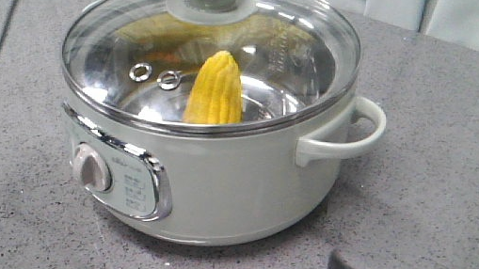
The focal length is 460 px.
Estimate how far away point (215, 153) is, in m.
0.303
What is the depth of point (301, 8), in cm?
42.4
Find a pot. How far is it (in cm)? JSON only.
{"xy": [198, 184], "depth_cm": 32.1}
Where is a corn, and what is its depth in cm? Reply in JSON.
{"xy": [215, 100], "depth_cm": 39.3}
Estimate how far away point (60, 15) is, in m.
0.718
